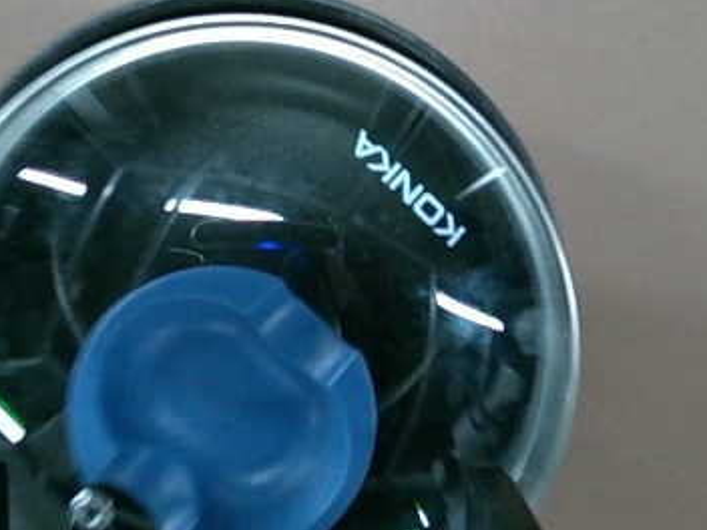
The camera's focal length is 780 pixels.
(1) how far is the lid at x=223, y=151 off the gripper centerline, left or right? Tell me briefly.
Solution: 0.005 m to the left, more or less.
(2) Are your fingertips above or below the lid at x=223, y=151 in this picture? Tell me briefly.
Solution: In the picture, the fingertips are below the lid at x=223, y=151.
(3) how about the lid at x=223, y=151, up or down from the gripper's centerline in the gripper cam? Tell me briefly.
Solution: I'd say up.
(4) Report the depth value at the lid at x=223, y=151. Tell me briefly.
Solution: Close to 0.185 m.
